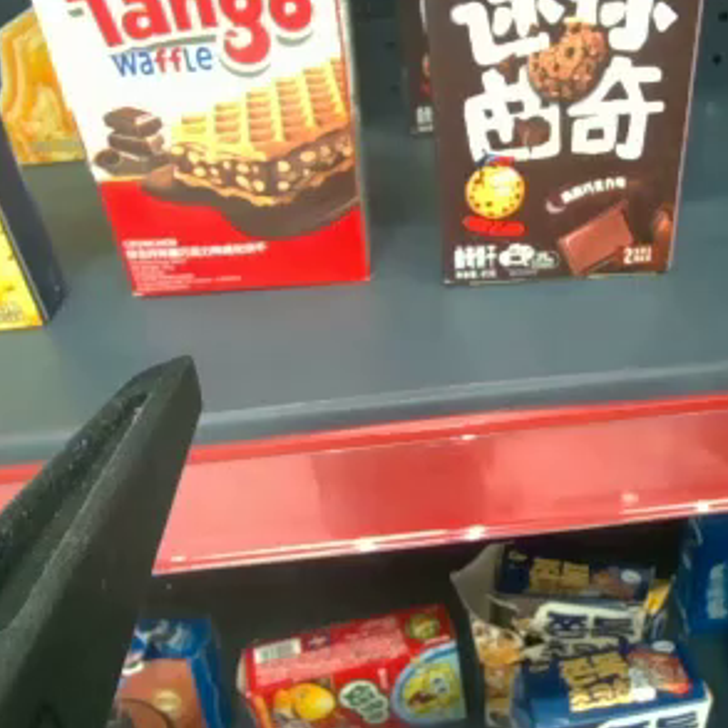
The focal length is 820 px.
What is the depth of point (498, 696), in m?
0.56
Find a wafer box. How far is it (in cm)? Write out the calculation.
Pixel: (214, 132)
Opposite edges: (82, 141), (357, 121)
Span in the image = √((357 - 82)² + (141 - 121)²) = 276 px
Real span ≈ 9.9 cm
Distance from the camera = focal length · real span / span in the image = 820 · 9.9 / 276 = 29.4 cm
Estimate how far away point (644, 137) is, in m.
0.29
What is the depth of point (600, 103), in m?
0.28
